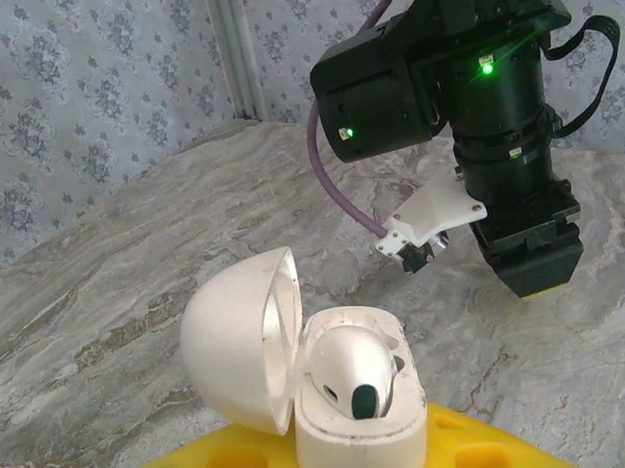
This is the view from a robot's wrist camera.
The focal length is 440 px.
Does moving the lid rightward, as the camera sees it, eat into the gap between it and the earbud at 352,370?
yes

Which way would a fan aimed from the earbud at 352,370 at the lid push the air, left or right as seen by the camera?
left

